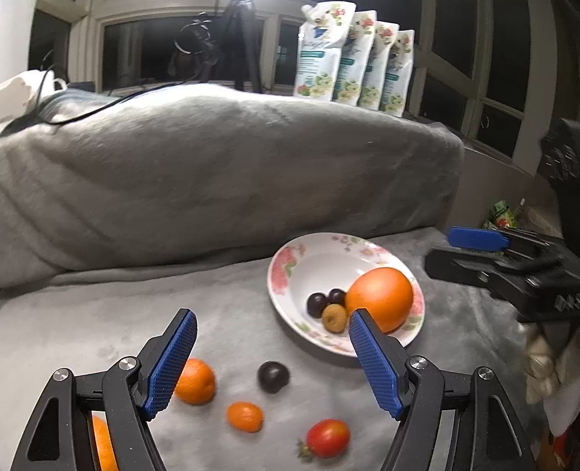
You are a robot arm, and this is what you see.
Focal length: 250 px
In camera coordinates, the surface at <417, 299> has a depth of 0.26 meters.
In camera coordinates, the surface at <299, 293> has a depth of 0.27 meters.
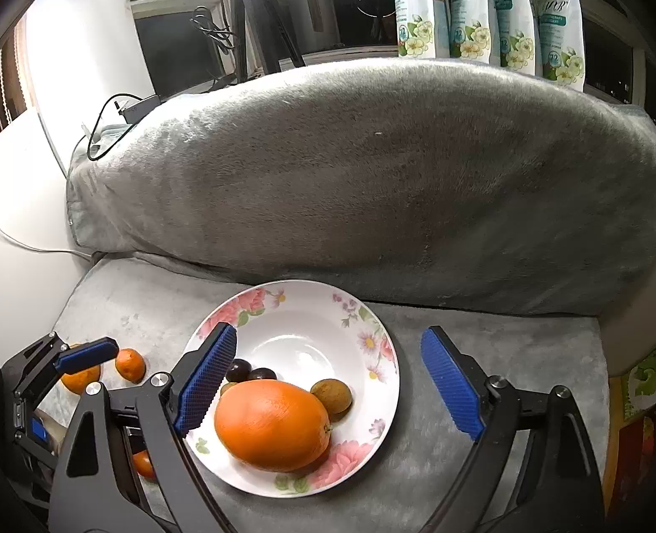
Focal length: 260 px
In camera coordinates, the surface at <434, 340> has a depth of 0.10 meters.
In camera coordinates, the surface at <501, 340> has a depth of 0.18 meters.
